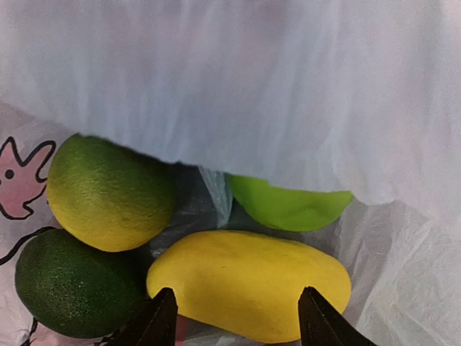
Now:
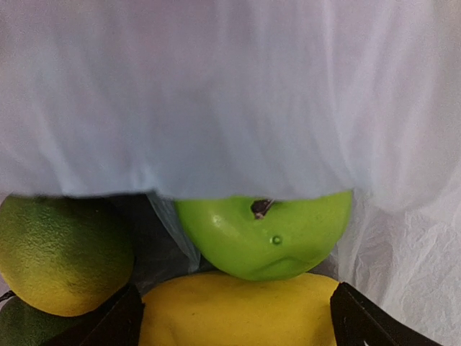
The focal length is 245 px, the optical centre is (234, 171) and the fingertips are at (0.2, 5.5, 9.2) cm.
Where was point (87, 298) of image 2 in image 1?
[134, 235]
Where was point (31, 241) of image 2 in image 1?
[97, 177]
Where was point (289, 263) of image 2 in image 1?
[312, 212]
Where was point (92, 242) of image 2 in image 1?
[150, 186]
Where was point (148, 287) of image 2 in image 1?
[177, 237]
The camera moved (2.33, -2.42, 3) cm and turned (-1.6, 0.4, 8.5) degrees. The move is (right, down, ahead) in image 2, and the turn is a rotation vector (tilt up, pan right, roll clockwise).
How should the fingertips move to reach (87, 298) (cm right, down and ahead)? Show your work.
Same point in image 1: (134, 235)
Lens distortion: too large to triangulate
Depth by eye ≈ 8.5 cm
Right of the camera ≈ -6.5 cm
Down from the camera ≈ 5.6 cm
Offset = (right, down, depth) − fingertips = (-6.5, 5.6, 8.5) − (0.2, 5.5, 9.2) = (-6.7, 0.1, -0.7) cm
Between the fingers? no
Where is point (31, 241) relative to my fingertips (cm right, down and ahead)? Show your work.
Same point in image 1: (97, 177)
Lens distortion: too large to triangulate
Depth by eye ≈ 7.6 cm
Right of the camera ≈ -8.6 cm
Down from the camera ≈ 3.0 cm
Offset = (right, down, depth) − fingertips = (-8.6, 3.0, 7.6) − (0.2, 5.5, 9.2) = (-8.8, -2.5, -1.6) cm
Between the fingers? no
